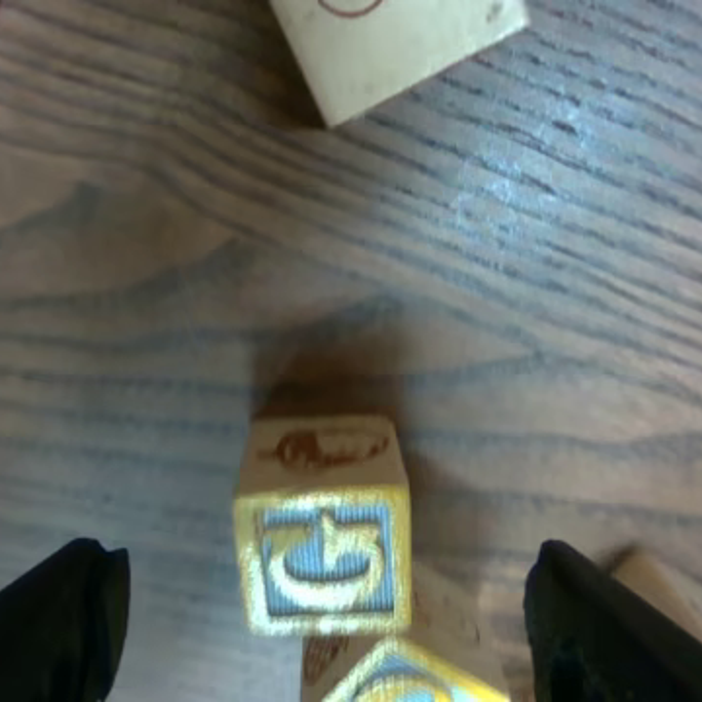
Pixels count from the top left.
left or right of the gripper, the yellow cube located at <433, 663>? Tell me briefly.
Right.
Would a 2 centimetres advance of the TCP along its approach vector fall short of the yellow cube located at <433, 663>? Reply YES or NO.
NO.
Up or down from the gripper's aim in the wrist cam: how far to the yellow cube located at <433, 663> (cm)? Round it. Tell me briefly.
3 centimetres down in the tool frame.
